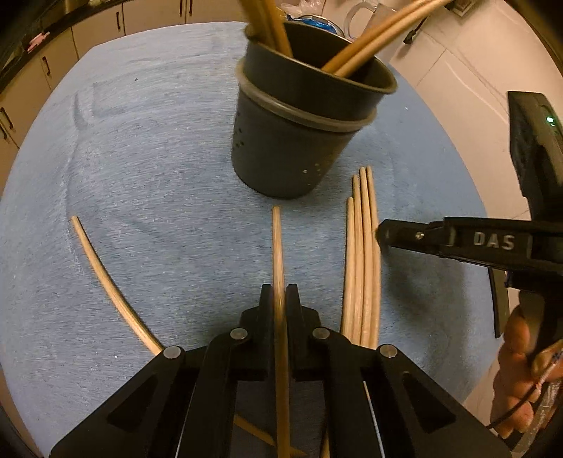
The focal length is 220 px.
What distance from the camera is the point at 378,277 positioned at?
0.482 ft

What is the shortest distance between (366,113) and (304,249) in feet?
0.315

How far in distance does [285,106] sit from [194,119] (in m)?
0.123

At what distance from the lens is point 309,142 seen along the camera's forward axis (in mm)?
105

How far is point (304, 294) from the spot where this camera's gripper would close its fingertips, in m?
0.019

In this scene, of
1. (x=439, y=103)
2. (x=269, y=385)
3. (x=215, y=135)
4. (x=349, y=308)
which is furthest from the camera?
(x=439, y=103)

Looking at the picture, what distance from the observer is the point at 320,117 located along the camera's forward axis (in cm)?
8.7

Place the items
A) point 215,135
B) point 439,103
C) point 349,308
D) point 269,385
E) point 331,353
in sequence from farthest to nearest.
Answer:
point 439,103
point 215,135
point 349,308
point 269,385
point 331,353

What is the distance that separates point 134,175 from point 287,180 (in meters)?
0.117

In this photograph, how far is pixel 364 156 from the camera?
0.649 ft

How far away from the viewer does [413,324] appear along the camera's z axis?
0.150 metres

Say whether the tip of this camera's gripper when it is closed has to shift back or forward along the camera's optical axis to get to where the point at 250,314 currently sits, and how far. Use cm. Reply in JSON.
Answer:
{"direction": "back", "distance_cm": 3.4}

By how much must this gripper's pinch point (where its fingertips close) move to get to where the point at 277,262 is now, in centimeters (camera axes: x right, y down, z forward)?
(-0.1, -1.7, 0.8)

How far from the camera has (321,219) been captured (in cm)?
16.0

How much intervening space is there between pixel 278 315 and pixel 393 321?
0.324 ft

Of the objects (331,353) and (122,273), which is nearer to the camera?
(331,353)

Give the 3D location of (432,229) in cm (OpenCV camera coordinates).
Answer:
(8.9, -0.3, 10.3)

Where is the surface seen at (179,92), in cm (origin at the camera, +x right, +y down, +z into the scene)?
(-10.5, -14.8, 17.2)

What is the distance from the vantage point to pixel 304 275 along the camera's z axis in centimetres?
14.2

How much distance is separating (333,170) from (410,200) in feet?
0.309

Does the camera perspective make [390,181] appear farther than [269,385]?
Yes

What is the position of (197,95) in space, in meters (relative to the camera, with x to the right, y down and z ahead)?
(-0.084, -0.142, 0.176)

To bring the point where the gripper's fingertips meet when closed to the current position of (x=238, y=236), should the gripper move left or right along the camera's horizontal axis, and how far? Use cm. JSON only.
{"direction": "left", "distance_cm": 2.7}

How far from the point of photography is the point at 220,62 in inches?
8.07

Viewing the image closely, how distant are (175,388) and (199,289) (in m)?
0.076

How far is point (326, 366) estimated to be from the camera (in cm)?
6.4

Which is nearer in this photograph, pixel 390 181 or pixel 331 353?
pixel 331 353
